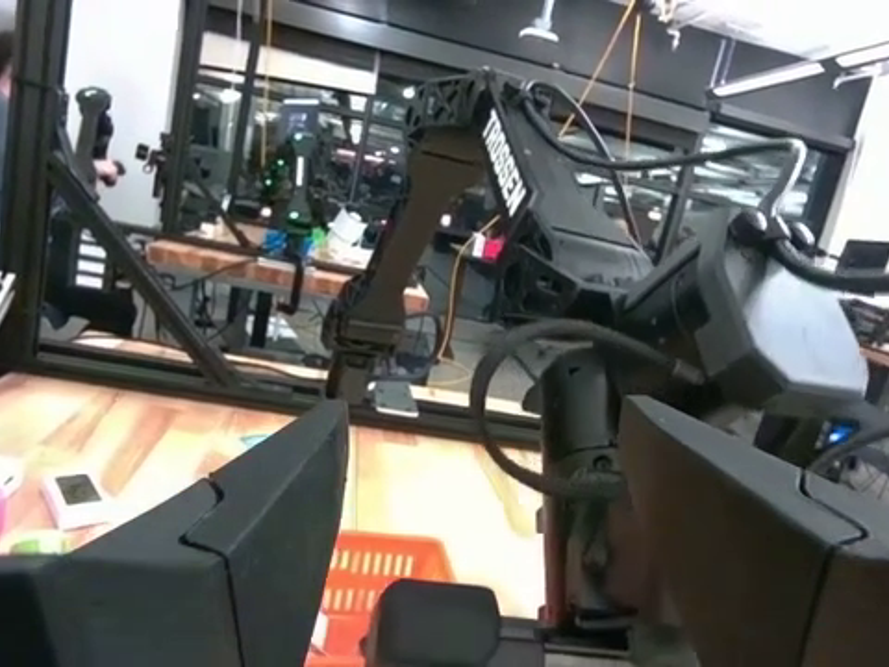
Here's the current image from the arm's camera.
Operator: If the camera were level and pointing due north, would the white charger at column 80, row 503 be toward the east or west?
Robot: west
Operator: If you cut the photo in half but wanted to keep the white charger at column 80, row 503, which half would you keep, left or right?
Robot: left
